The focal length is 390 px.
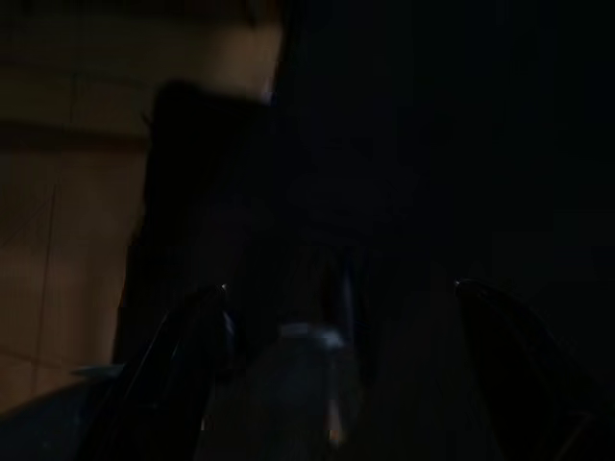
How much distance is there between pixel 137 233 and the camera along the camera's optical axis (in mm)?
748

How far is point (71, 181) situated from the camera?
80.0 centimetres

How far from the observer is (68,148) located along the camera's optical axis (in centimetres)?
80.8

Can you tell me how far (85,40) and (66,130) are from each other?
0.625ft

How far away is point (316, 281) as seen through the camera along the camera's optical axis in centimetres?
61.9

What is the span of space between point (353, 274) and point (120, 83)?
0.595 meters

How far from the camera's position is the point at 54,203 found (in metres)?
0.807

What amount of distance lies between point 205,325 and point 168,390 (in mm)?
21

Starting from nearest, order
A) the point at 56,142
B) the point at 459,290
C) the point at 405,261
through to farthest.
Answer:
the point at 459,290
the point at 405,261
the point at 56,142

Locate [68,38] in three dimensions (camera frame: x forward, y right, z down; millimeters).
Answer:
(819, -503, -395)

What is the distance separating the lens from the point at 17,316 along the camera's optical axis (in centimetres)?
81.7

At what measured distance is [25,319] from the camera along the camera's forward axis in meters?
0.813

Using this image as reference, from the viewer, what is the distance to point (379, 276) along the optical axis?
596 mm

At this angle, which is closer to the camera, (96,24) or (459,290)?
(459,290)

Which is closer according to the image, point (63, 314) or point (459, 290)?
point (459, 290)

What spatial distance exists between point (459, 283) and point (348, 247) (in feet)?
1.668

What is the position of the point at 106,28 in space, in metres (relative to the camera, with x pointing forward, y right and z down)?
(0.806, -0.418, -0.411)

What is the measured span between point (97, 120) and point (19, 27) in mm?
300

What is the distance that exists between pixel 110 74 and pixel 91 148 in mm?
153

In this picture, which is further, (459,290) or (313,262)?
(313,262)

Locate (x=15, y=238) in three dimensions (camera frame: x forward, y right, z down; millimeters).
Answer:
(828, -621, 26)

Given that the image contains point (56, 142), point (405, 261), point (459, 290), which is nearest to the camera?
point (459, 290)

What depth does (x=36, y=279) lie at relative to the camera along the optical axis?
2.664 ft
